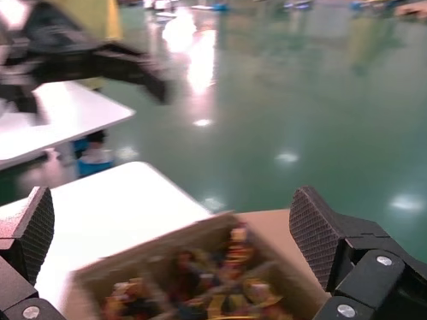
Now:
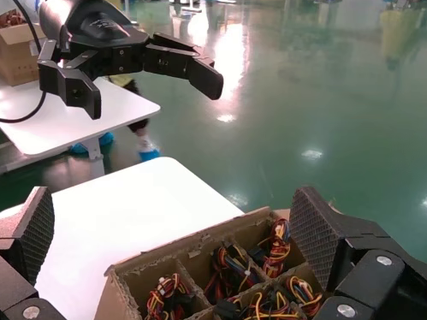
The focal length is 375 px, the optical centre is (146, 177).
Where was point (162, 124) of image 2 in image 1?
[138, 128]
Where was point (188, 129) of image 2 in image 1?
[164, 134]
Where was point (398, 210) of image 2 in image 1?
[366, 212]
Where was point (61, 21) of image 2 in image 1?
[11, 27]
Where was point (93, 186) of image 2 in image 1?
[64, 191]
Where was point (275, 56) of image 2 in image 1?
[250, 61]
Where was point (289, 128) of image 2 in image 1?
[263, 133]
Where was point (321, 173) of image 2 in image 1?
[294, 176]
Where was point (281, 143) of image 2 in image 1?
[254, 147]
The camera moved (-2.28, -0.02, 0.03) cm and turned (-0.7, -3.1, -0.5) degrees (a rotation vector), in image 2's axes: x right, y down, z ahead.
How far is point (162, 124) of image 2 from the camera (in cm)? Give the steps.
Match in image 1: (138, 128)
Lens distortion: small
Without the rotation = (138, 128) rotated by (0.7, 3.1, 0.5) degrees = (159, 123)
Shift in x = 159 - 162 = -3 px, too small to triangulate
Estimated depth: about 259.6 cm
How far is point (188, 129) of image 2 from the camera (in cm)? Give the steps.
Match in image 1: (164, 134)
Lens distortion: small
Without the rotation = (164, 134) rotated by (0.7, 3.1, 0.5) degrees = (185, 129)
Shift in x = 185 - 188 = -3 px, too small to triangulate
Estimated depth: about 251.0 cm
